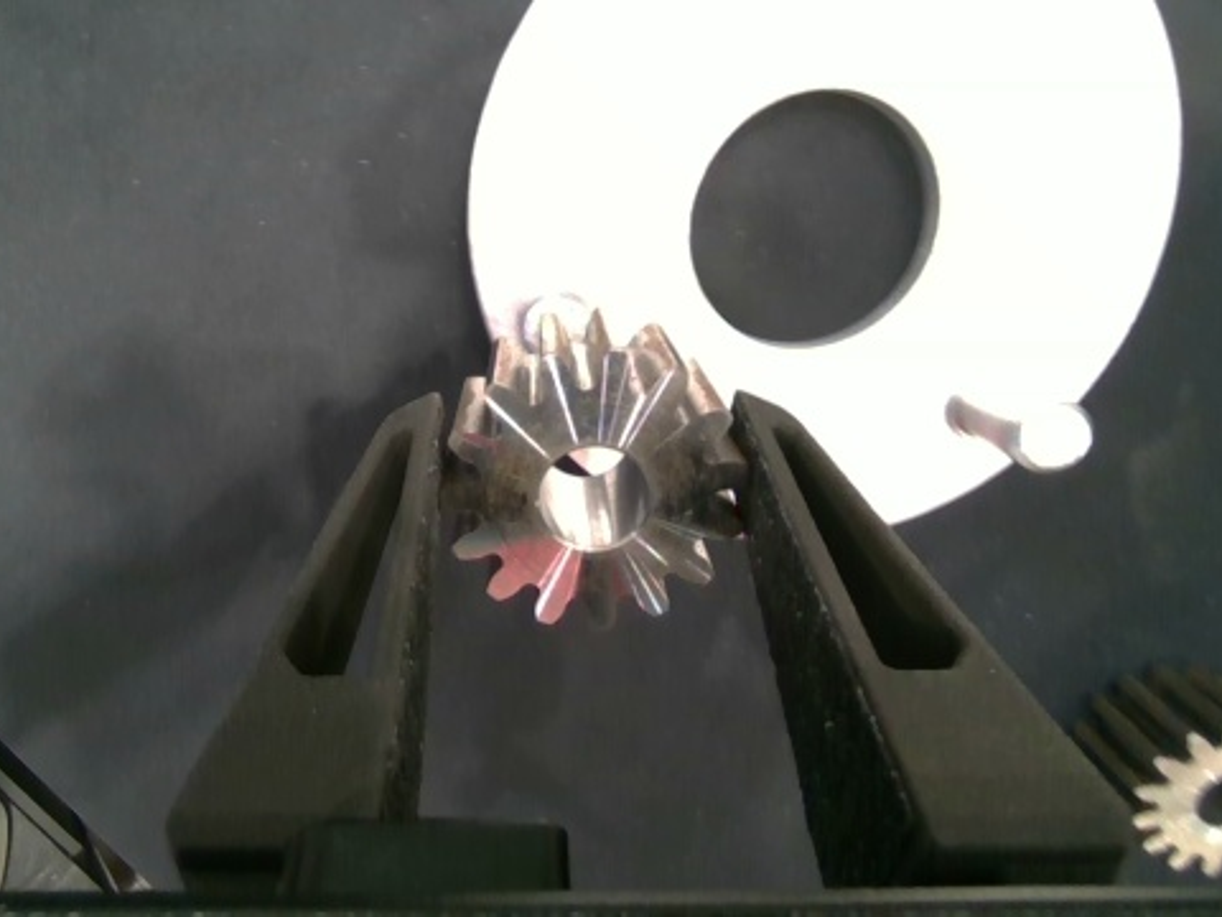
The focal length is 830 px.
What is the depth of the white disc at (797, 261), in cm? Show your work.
Real size ≈ 13.5 cm
Edge pixels: (474, 261), (1157, 261)
Size in pixels = 1157 − 474 = 683 px
Distance from the camera = focal length × real size ÷ size in pixels = 830 × 13.5 ÷ 683 = 16.4 cm
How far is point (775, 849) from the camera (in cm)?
22.4
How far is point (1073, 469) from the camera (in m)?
0.184
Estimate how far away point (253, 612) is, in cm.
20.8
